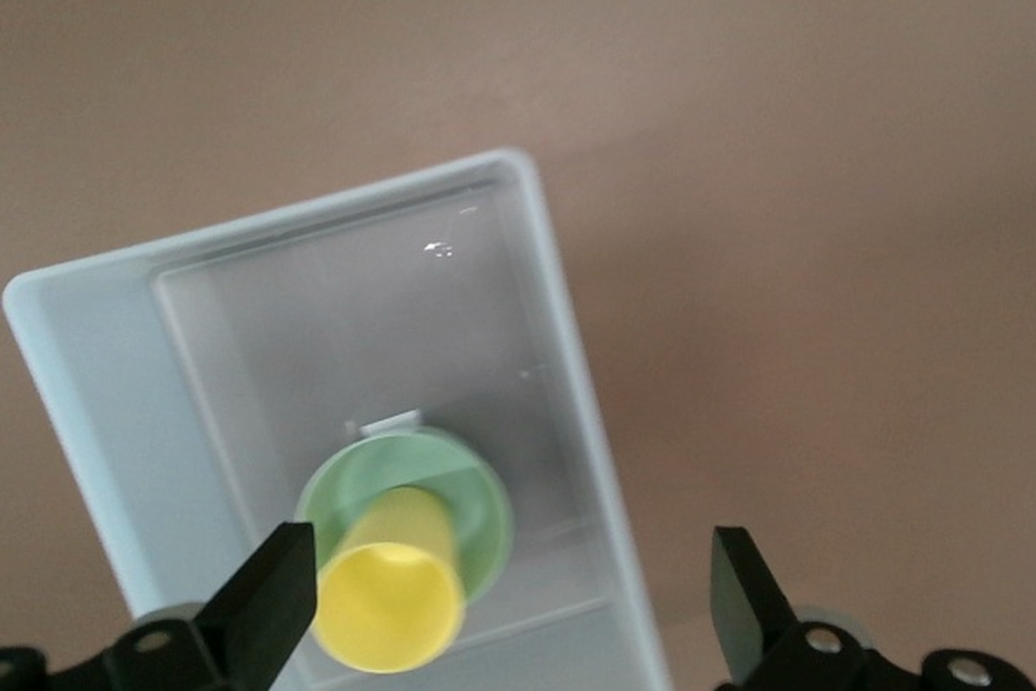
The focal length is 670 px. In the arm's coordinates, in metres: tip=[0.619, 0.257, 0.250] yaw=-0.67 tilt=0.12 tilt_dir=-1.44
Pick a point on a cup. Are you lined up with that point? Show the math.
Cup: pixel (390, 605)
Going straight down, the gripper lands at: (506, 311)
Offset right in the image ≈ -0.071 m
Offset up in the image ≈ -0.156 m
Image right, in the arm's axes = (cos(yaw), sin(yaw)) = (cos(-0.67), sin(-0.67)) = (0.784, -0.621)
Image up, in the arm's axes = (-sin(yaw), cos(yaw)) = (0.621, 0.784)
Move = offset right * image right + offset up * image up = -0.071 * (0.784, -0.621) + (-0.156) * (0.621, 0.784) = (-0.153, -0.078) m
Goal = tip + move = (0.619, 0.257) + (-0.153, -0.078) = (0.466, 0.179) m
Length of the move = sqrt((-0.153)^2 + (-0.078)^2) = 0.172 m
Lined up (within 0.02 m)? 0.172 >= 0.02, so no
